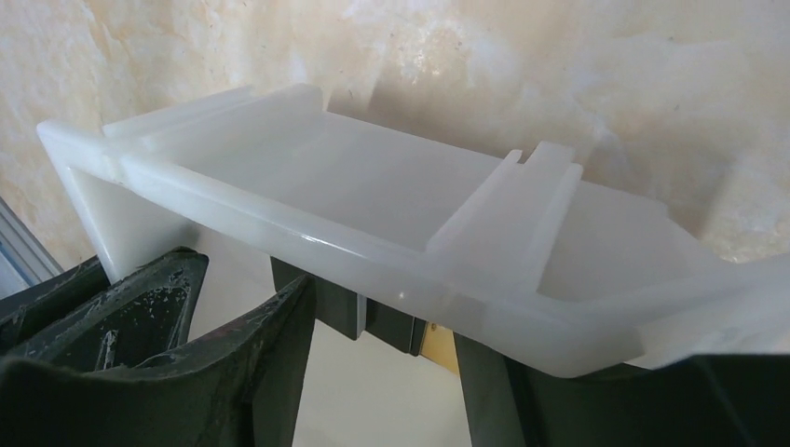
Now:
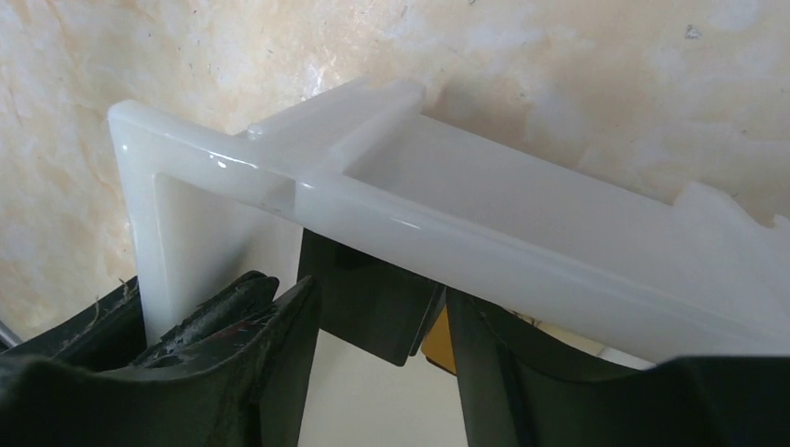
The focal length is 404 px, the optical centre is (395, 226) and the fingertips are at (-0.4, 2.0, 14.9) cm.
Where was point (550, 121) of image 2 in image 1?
[487, 65]
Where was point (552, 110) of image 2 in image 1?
[488, 53]
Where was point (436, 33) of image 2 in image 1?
[383, 3]
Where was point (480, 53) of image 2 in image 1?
[420, 13]
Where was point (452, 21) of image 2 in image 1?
out of view
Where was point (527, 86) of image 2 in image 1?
[462, 34]
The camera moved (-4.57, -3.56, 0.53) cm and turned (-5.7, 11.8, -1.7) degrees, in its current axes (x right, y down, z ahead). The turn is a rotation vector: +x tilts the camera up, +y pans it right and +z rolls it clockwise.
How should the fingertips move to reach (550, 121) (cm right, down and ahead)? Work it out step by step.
Match in image 1: (487, 65)
Lens distortion: small
Without the rotation = (487, 65) rotated by (5.7, -11.8, 1.7) degrees = (410, 23)
Parallax in x = 410 − 550 = -140 px
Pixels from centre = 410 − 395 = 15 px
Depth = (focal length × move right − pixels from centre × move ahead) ÷ parallax = (404 × (-4.57) − 15 × 0.53) ÷ (-140) = (-1846.28 − 7.95) ÷ (-140) = -1854.23 ÷ (-140) = 13.2 cm
Right of the camera = (x − centre x) × depth ÷ focal length = (550 − 395) × 13.2 ÷ 404 = 5.1 cm
Down from the camera = (y − centre y) × depth ÷ focal length = (121 − 226) × 13.2 ÷ 404 = -3.4 cm
Offset = (right, down, depth) − fingertips = (5.1, -3.4, 13.2) − (-0.4, 2.0, 14.9) = (5.5, -5.4, -1.7) cm
Between the fingers? no
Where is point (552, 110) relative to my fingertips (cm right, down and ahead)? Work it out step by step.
Match in image 1: (488, 53)
Lens distortion: small
Without the rotation = (488, 53) rotated by (5.7, -11.8, 1.7) degrees = (411, 10)
Parallax in x = 411 − 552 = -141 px
Pixels from centre = 411 − 395 = 16 px
Depth = (focal length × move right − pixels from centre × move ahead) ÷ parallax = (404 × (-4.57) − 16 × 0.53) ÷ (-141) = (-1846.28 − 8.48) ÷ (-141) = -1854.76 ÷ (-141) = 13.2 cm
Right of the camera = (x − centre x) × depth ÷ focal length = (552 − 395) × 13.2 ÷ 404 = 5.1 cm
Down from the camera = (y − centre y) × depth ÷ focal length = (110 − 226) × 13.2 ÷ 404 = -3.8 cm
Offset = (right, down, depth) − fingertips = (5.1, -3.8, 13.2) − (-0.4, 2.0, 14.9) = (5.5, -5.8, -1.7) cm
Between the fingers? no
